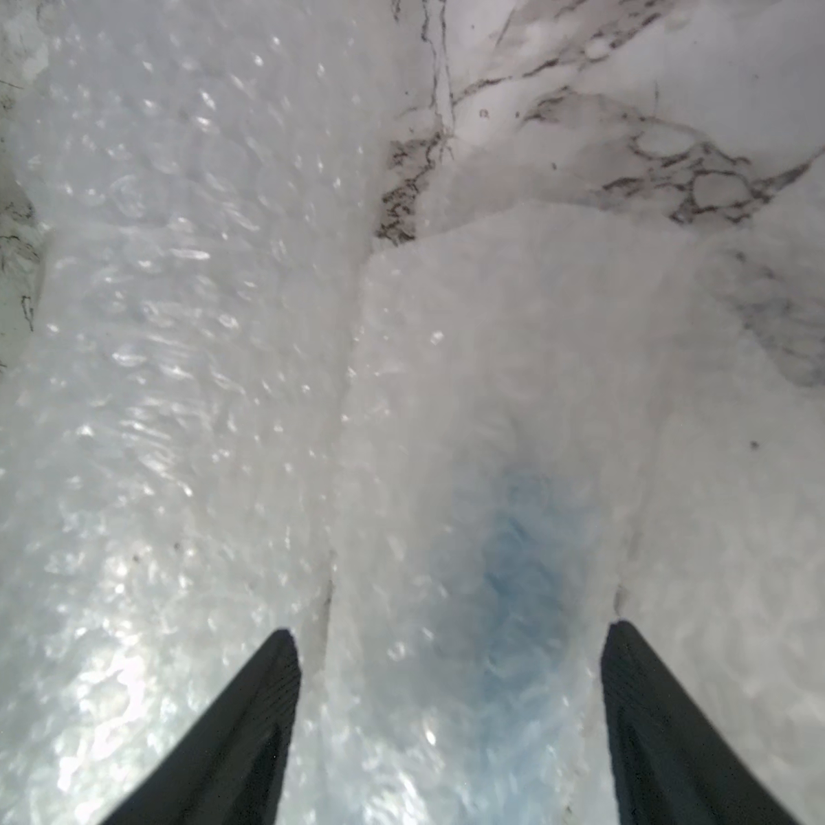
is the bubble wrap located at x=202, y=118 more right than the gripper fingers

Nope

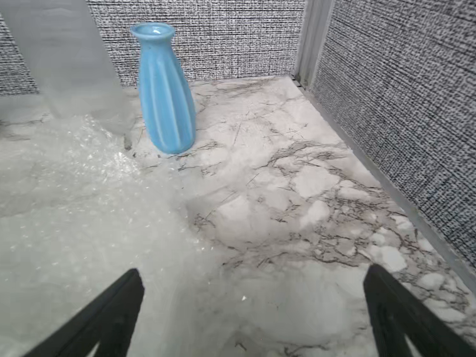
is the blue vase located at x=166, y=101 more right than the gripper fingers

Nope

